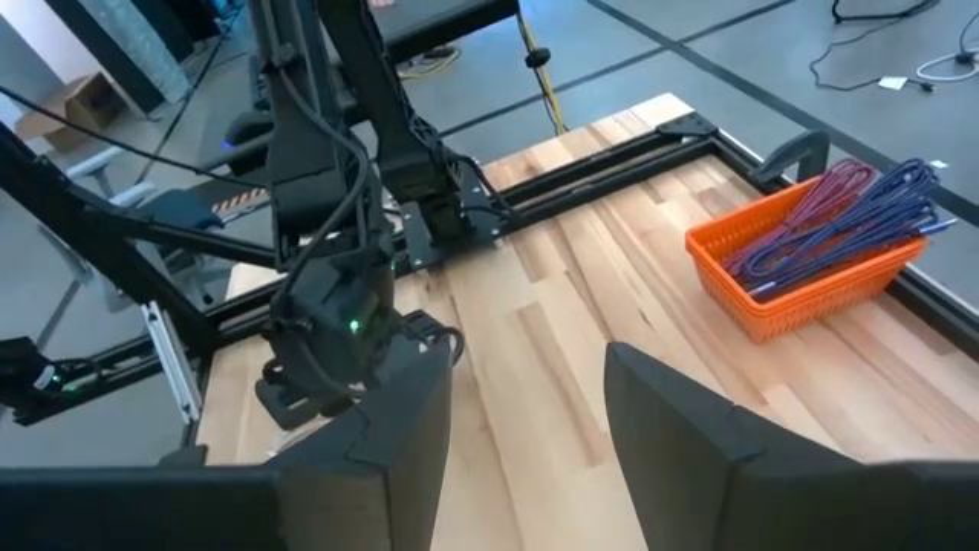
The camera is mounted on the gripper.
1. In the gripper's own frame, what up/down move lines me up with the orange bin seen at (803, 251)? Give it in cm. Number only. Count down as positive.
7.6
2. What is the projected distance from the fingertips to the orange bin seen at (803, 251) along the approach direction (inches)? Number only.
12.8
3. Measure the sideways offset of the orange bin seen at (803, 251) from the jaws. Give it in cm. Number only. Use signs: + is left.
-27.2
